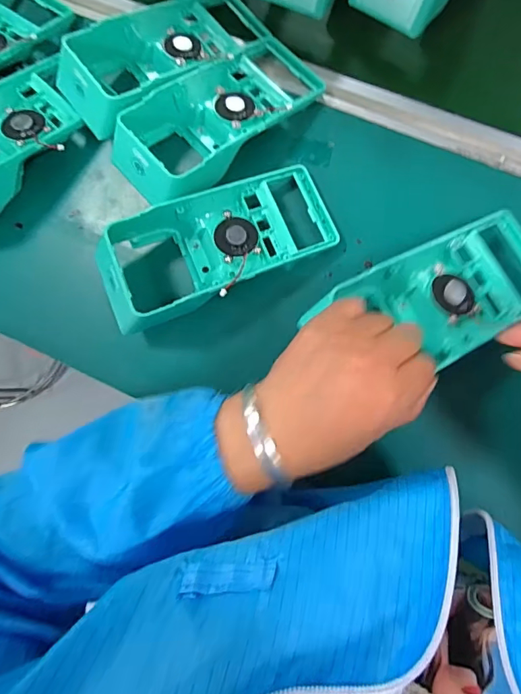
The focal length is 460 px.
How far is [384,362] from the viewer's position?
0.257m

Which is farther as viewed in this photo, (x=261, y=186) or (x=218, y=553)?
(x=261, y=186)

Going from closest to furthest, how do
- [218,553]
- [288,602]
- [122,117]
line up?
[288,602]
[218,553]
[122,117]

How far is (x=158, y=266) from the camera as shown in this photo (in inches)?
16.15

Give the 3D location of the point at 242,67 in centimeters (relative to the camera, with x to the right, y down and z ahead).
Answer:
(-1.8, -25.9, 38.5)

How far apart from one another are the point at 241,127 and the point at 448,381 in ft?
0.887

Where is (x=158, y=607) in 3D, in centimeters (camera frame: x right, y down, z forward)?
(-4.0, 10.5, 23.1)

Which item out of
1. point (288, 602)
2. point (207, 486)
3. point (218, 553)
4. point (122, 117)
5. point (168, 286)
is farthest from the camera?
point (168, 286)

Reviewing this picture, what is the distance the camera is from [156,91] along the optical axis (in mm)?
362

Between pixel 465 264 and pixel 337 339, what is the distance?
0.457ft

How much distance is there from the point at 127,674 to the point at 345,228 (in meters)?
0.300

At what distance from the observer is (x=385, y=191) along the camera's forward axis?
376 millimetres

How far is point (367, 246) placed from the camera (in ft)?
1.221

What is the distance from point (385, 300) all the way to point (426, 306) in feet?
0.110

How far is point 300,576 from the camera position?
0.752 ft

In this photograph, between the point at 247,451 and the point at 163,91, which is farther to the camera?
the point at 163,91

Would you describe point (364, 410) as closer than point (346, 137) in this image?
Yes

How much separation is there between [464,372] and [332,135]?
0.234m

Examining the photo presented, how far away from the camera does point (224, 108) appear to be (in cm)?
37.6

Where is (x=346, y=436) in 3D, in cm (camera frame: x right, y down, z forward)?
(4.9, 4.5, 25.9)

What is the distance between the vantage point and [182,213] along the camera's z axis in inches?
14.71

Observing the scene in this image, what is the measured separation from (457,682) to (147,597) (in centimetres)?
14.5

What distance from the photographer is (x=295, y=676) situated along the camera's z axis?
215 mm
